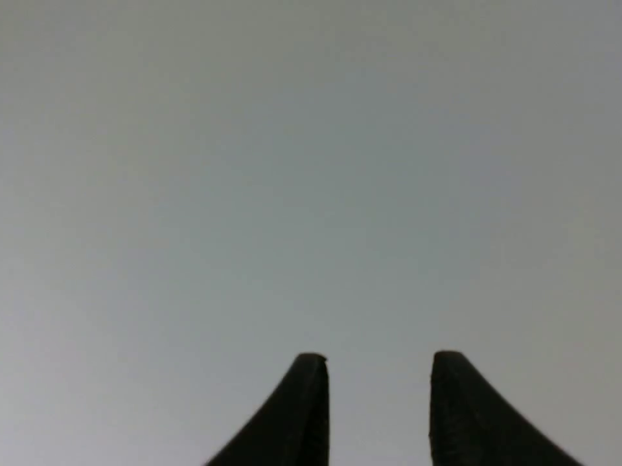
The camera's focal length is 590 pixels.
Question: What is the depth value of point (354, 191) (cm)? Answer in a sentence.
Answer: Point (354, 191) lies at roughly 39.1 cm from the camera.

Question: From this vantage point, how far off is point (190, 419) (cm)? Answer in a sentence.
Answer: Point (190, 419) is at a depth of 39.5 cm.

Question: In the actual world, point (190, 419) is how far from point (466, 182) (cm)? Answer in a sentence.
Answer: The segment joining point (190, 419) and point (466, 182) has a length of 24.2 cm.

Question: How far off is point (203, 171) from whoever took this picture (cm)? Answer in a sentence.
Answer: The distance from the camera to point (203, 171) is 39.5 cm.

Question: How far from the camera would you say point (613, 250) is (cm)? Answer in a sentence.
Answer: The camera is separated from point (613, 250) by 38.5 cm.

Question: In three-dimensional space, how far apart are point (613, 250) and point (203, 171) (cm)? Answer in a sentence.
Answer: The 3D distance between point (613, 250) and point (203, 171) comes to 28.1 cm.

Question: Where along the depth axis is point (466, 182), counting from the camera (cm)? Answer in a sentence.
Answer: Seen from the camera, point (466, 182) lies at a depth of 38.8 cm.

